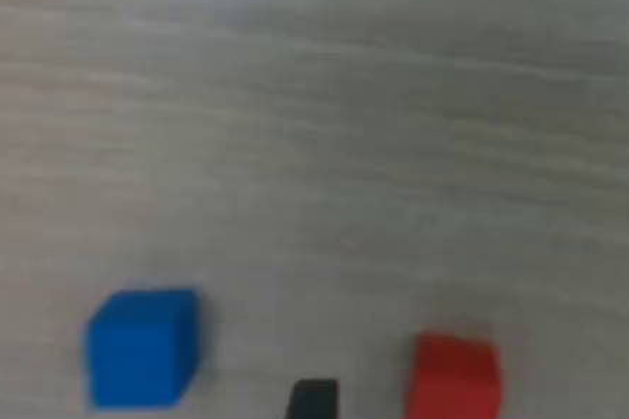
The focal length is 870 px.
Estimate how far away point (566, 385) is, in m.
0.276
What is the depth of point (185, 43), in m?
0.264
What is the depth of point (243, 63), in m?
0.264
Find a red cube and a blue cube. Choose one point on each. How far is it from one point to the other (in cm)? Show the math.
Red cube: pixel (453, 381), depth ≈ 24.8 cm
Blue cube: pixel (143, 346), depth ≈ 24.7 cm
Offset in the image plane ≈ 8.8 cm
Depth offset = 24.8 - 24.7 = 0.1 cm
Total distance = √(offset in the image plane² + depth offset²) = √(8.8² + 0.1²) = 8.8 cm
